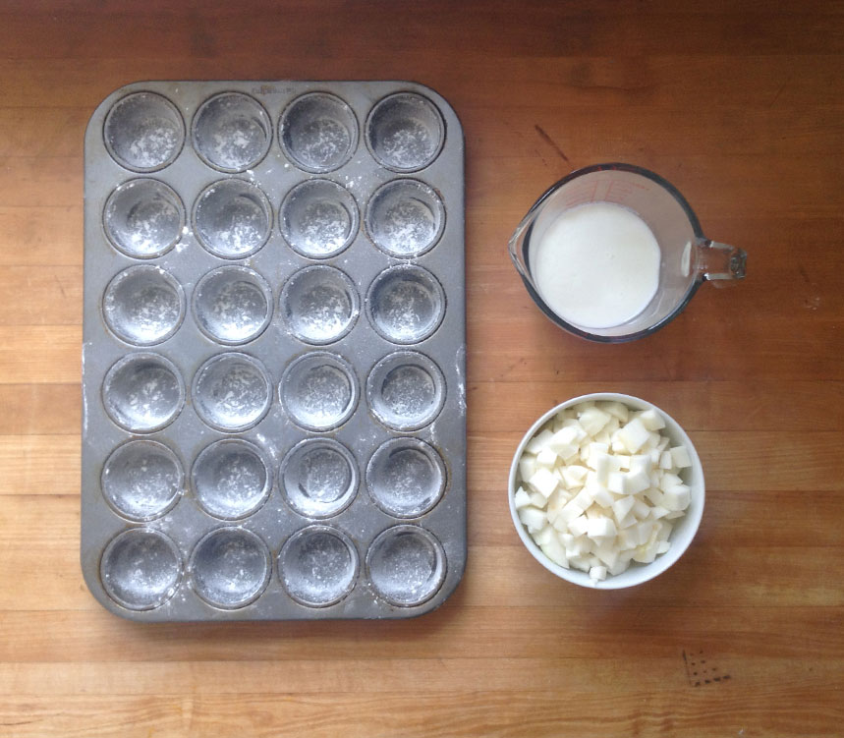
point <316, 109> depth:
770 millimeters
sensor-to-white ceramic bowl distance:
737 millimeters
the mini muffin tin located at <274, 349> → the white ceramic bowl located at <679, 524> length:
312 millimeters
the white liquid in measuring cup located at <596, 265> z-depth:
722 millimeters
sensor-to-mini muffin tin distance:
752 millimeters
the glass measuring cup located at <664, 226> to the white liquid in measuring cup located at <596, 265> dist:
55 millimeters
